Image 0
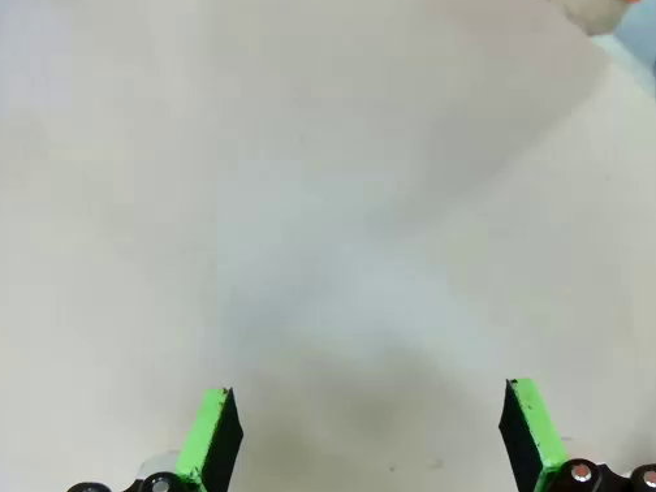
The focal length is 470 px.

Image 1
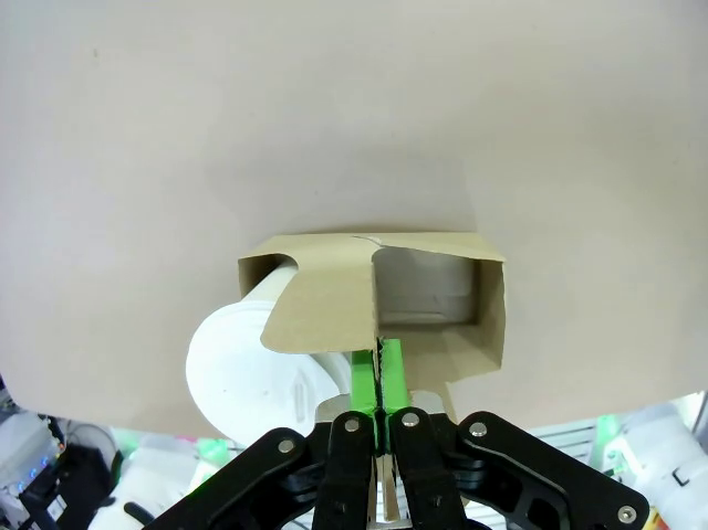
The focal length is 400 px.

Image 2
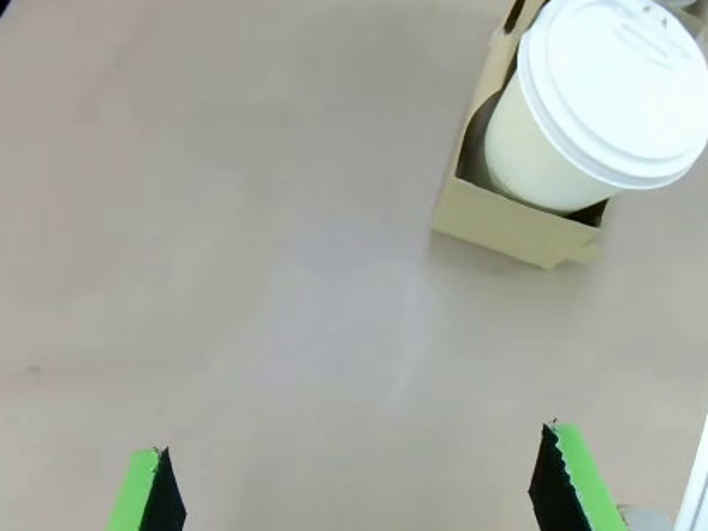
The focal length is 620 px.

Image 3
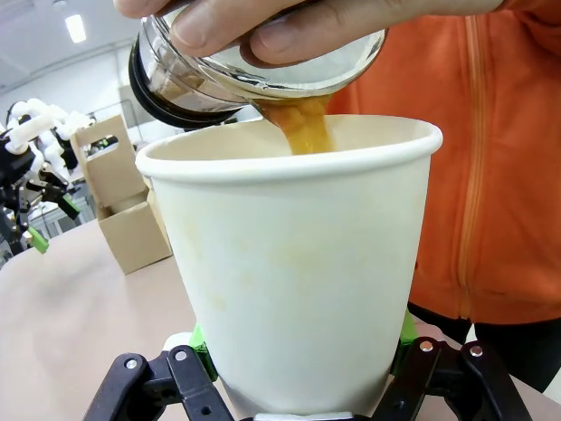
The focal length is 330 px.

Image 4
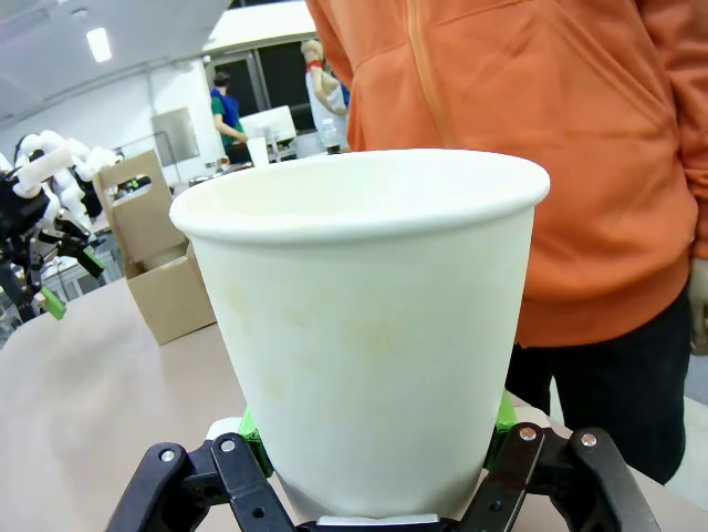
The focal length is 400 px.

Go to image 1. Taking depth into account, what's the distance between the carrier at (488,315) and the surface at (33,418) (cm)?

234.9

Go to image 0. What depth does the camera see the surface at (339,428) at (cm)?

23.9

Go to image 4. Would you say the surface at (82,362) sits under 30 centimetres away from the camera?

no

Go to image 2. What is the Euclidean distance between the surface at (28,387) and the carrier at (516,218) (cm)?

32.6

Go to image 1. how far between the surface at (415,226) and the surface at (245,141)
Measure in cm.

16.4

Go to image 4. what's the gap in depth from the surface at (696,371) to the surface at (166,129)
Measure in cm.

434.4

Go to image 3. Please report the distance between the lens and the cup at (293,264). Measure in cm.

6.3

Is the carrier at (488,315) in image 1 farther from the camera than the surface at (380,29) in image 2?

no

